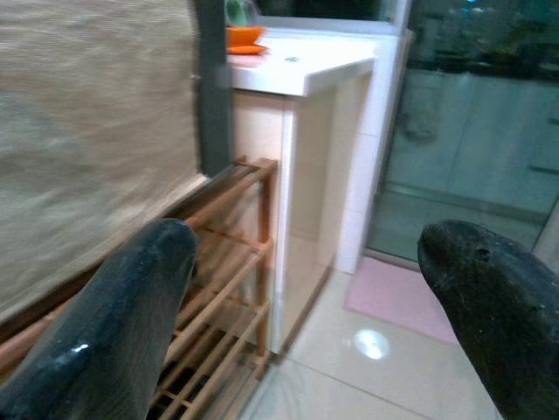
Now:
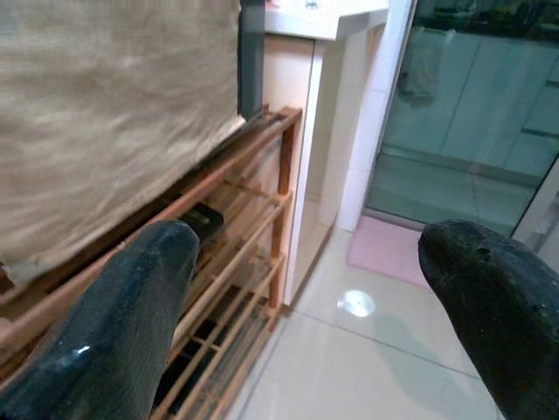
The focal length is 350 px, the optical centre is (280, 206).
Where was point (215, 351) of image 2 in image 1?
[186, 407]
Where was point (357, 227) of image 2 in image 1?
[357, 268]
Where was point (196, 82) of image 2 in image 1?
[141, 150]
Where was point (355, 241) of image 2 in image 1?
[355, 283]
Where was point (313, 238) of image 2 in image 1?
[304, 282]
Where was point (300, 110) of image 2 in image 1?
[274, 162]
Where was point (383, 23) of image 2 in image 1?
[370, 71]
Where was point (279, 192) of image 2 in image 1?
[258, 241]
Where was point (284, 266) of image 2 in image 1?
[270, 313]
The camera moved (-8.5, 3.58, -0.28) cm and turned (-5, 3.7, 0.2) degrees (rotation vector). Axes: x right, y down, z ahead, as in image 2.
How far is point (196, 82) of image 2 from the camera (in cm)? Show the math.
Same point in image 1: (141, 150)
Lens distortion: small
Corrected for the turn = (141, 150) rotated by (5, -3.7, -0.2) degrees = (111, 117)
Shift in x = 111 - 196 = -85 px
Pixels from centre = 111 - 280 = -169 px
Depth = (focal length * move right - pixels from centre * move ahead) / shift = (350 * (-8.5) - (-169) * (-0.28)) / (-85) = (-2975 - 47.32) / (-85) = -3022.32 / (-85) = 35.6 cm
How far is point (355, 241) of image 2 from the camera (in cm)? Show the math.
Same point in image 1: (355, 283)
Lens distortion: small
Corrected for the turn = (355, 283) rotated by (5, -3.7, -0.2) degrees = (331, 251)
Shift in x = 331 - 355 = -24 px
Pixels from centre = 331 - 280 = 51 px
Depth = (focal length * move right - pixels from centre * move ahead) / shift = (350 * (-8.5) - 51 * (-0.28)) / (-24) = (-2975 - (-14.28)) / (-24) = -2960.72 / (-24) = 123.4 cm
